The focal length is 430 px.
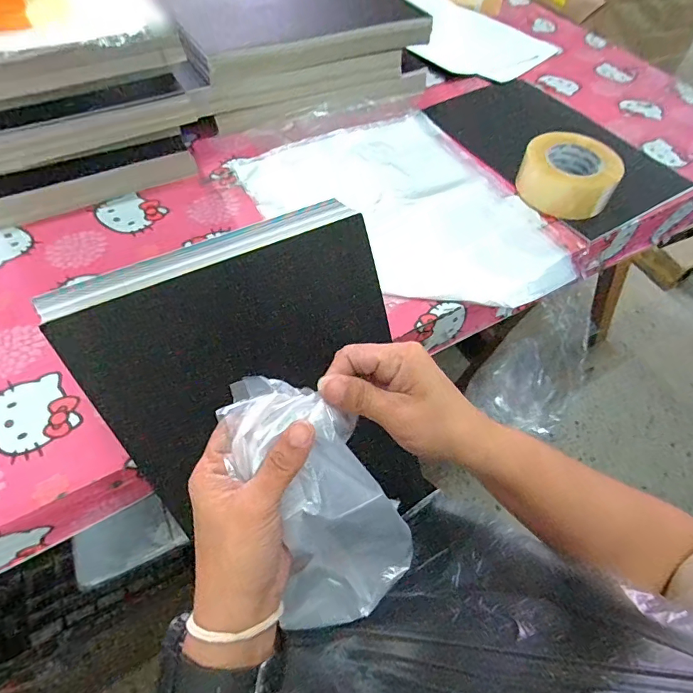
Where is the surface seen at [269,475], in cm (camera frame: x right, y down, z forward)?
(-4.1, 7.0, 23.0)

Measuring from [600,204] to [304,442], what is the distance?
0.552 meters

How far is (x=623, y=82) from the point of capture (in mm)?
847

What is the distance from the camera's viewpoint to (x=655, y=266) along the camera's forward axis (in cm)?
159.9

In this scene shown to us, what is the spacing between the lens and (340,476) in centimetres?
26.7

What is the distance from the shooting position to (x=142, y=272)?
35.5 centimetres

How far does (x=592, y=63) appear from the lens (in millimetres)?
848

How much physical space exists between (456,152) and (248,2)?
432 millimetres

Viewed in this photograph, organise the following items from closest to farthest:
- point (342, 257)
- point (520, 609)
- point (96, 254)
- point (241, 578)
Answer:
point (241, 578)
point (520, 609)
point (342, 257)
point (96, 254)

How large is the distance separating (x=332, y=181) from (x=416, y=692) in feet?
1.932

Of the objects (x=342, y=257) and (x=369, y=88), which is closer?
(x=342, y=257)

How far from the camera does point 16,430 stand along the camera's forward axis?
1.355 feet

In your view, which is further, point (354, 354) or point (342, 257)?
point (342, 257)

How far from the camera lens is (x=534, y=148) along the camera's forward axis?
1.930 feet

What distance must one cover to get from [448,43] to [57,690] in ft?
5.412

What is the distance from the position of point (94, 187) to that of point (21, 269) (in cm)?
15.0

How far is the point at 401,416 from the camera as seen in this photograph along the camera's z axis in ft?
0.821

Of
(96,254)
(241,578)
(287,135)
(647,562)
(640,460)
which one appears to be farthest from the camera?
(640,460)

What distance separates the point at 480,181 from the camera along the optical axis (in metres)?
0.630

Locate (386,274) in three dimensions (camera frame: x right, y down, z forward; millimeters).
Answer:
(56, -95, 577)

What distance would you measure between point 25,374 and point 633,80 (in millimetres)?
1117

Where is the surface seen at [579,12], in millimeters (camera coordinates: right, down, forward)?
(971, -1372, 1787)

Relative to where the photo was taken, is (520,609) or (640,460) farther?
(640,460)
